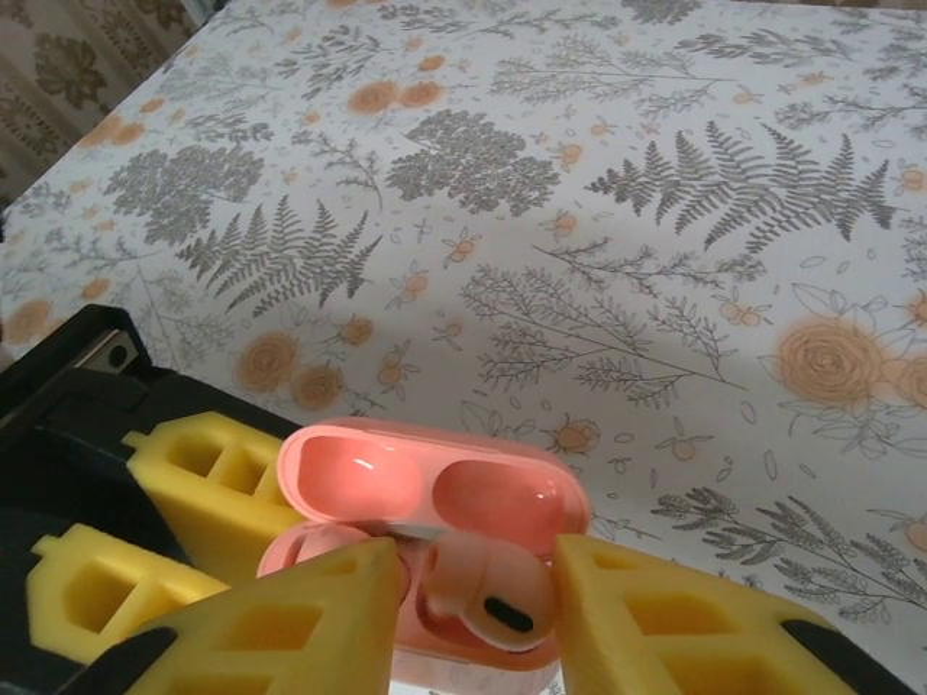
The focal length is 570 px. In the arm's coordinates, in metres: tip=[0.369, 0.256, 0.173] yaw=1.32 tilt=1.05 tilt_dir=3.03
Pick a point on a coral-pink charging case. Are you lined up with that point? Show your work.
Coral-pink charging case: pixel (349, 471)
Spot straight below the gripper: (474, 562)
Error right in the image ~ -0.026 m
Error up in the image ~ 0.019 m
Image right, in the arm's axes = (cos(yaw), sin(yaw)) = (cos(1.32), sin(1.32)) = (0.248, 0.969)
Image up, in the arm's axes = (-sin(yaw), cos(yaw)) = (-0.969, 0.248)
Move = error right * image right + error up * image up = -0.026 * (0.248, 0.969) + 0.019 * (-0.969, 0.248) = (-0.025, -0.020) m
Target = tip + move = (0.369, 0.256) + (-0.025, -0.020) = (0.344, 0.236) m
Distance to move = sqrt((-0.025)**2 + (-0.020)**2) = 0.032 m
Lined up (within 0.02 m)? 0.032 >= 0.02, so no
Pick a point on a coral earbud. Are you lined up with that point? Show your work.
Coral earbud: pixel (484, 582)
Spot straight below the gripper: (474, 562)
Error right in the image ~ 0.002 m
Error up in the image ~ -0.004 m
Image right, in the arm's axes = (cos(yaw), sin(yaw)) = (cos(1.32), sin(1.32)) = (0.248, 0.969)
Image up, in the arm's axes = (-sin(yaw), cos(yaw)) = (-0.969, 0.248)
Move = error right * image right + error up * image up = 0.002 * (0.248, 0.969) + (-0.004) * (-0.969, 0.248) = (0.004, 0.001) m
Target = tip + move = (0.369, 0.256) + (0.004, 0.001) = (0.373, 0.257) m
Distance to move = sqrt(0.004**2 + 0.001**2) = 0.004 m
Lined up (within 0.02 m)? 0.004 < 0.02, so yes
